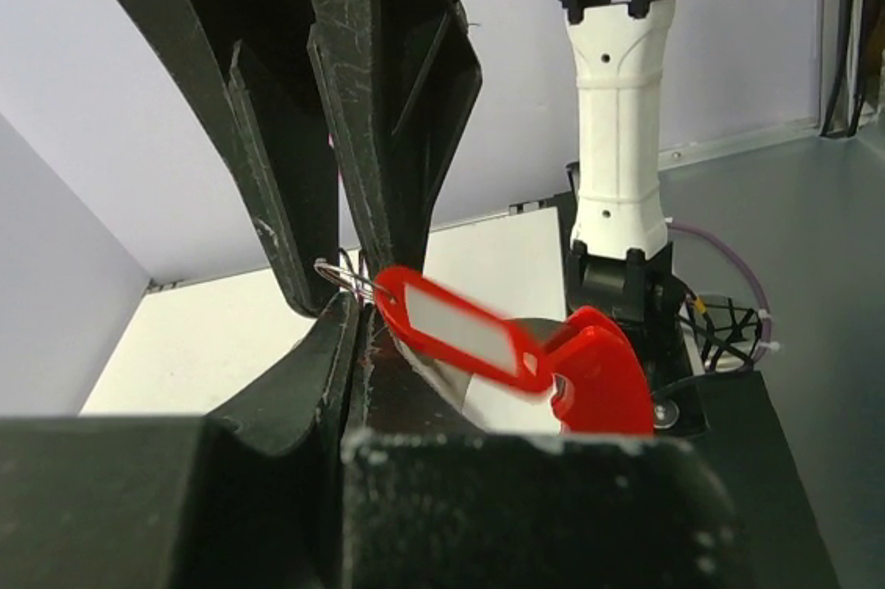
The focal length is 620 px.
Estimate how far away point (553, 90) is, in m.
0.750
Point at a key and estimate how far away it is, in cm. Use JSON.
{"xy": [606, 384], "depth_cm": 16.1}
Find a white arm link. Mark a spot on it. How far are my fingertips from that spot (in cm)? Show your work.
Where the fingertips would meet: at (360, 311), depth: about 14.9 cm
White arm link: at (616, 124), depth: about 45.5 cm
Ahead = object depth - fingertip depth = 45.5 - 14.9 = 30.6 cm
Right of the fingertips: about 18.0 cm
Down from the fingertips: about -10.3 cm
Straight-line distance = sqrt(ahead^2 + right^2 + down^2) = sqrt(30.6^2 + 18.0^2 + (-10.3)^2) = 37.0 cm
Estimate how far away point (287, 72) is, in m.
0.166
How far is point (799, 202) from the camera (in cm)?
64.3
